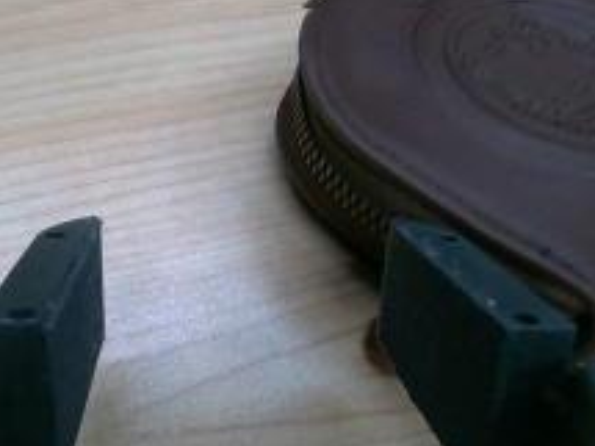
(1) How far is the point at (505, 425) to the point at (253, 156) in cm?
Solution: Roughly 9.2 cm in a straight line.
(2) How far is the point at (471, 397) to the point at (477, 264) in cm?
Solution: Roughly 1.8 cm in a straight line.
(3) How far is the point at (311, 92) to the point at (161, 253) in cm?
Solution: Roughly 4.7 cm in a straight line.
